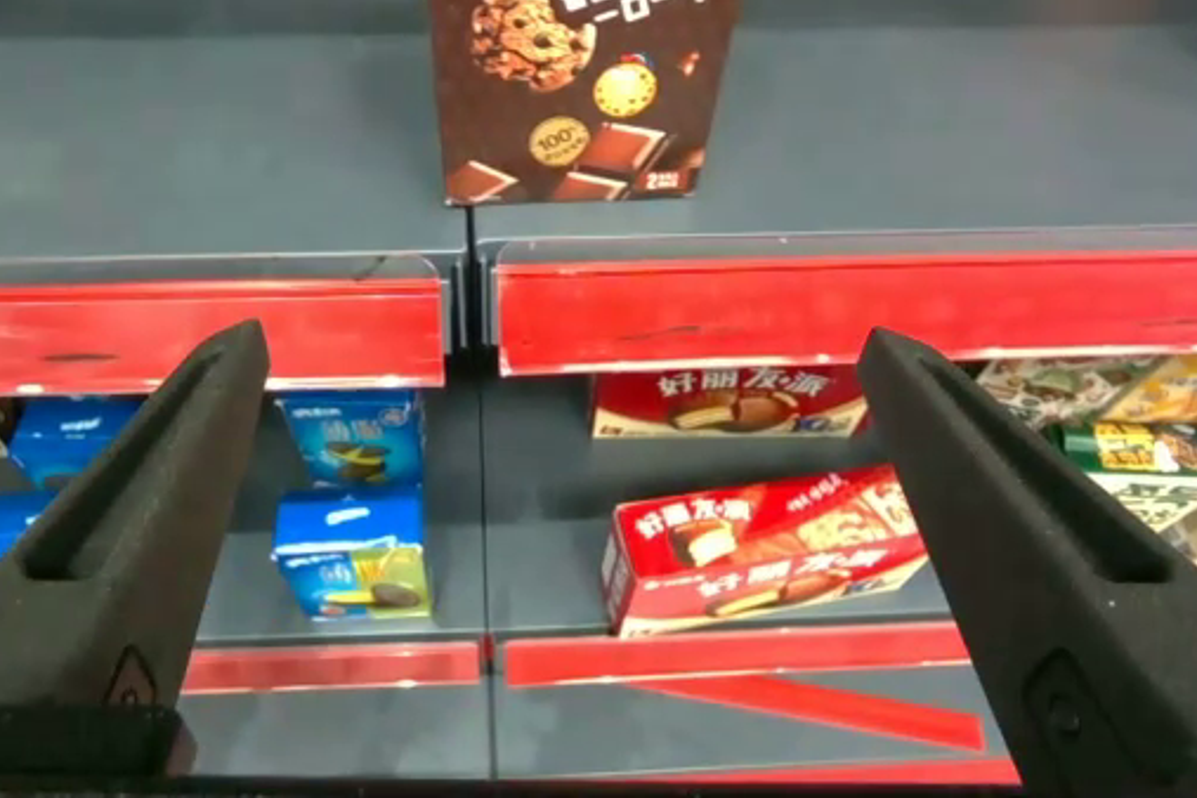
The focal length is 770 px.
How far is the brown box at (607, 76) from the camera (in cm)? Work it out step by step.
Real size ≈ 9.5 cm
Edges: (437, 76), (721, 76)
Size in pixels = 721 - 437 = 284 px
Distance = focal length × real size / size in pixels = 770 × 9.5 / 284 = 25.8 cm
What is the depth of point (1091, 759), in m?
0.074
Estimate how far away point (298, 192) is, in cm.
28.7
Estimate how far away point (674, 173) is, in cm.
28.3
